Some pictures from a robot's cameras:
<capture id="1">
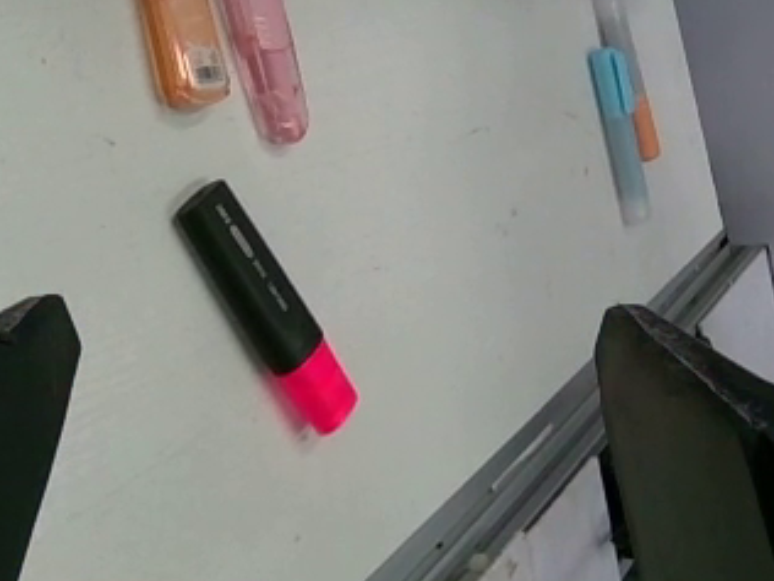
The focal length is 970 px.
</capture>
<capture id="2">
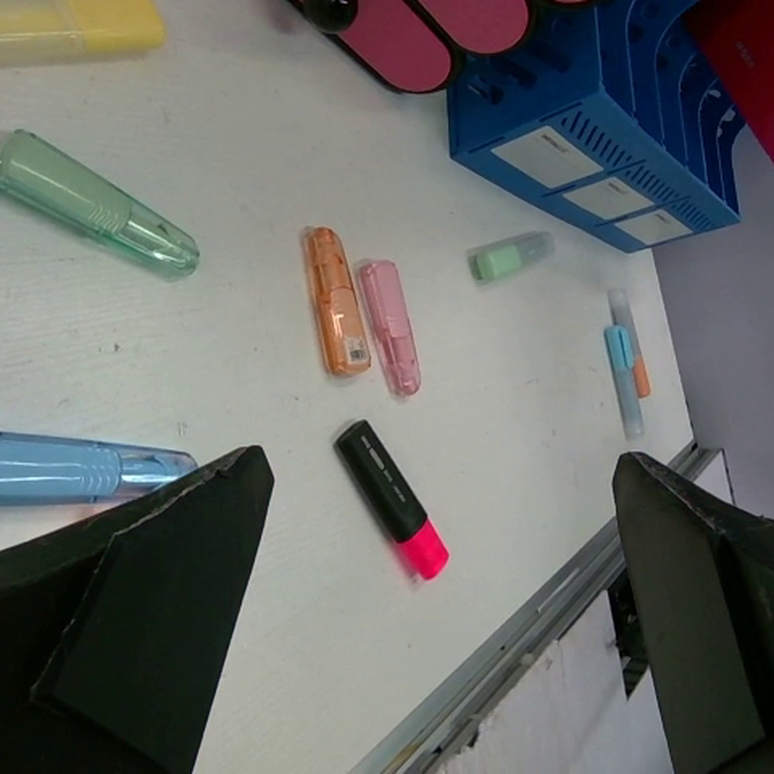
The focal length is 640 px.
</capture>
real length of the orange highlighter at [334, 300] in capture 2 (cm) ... 8.5
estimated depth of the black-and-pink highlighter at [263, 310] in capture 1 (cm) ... 35.1
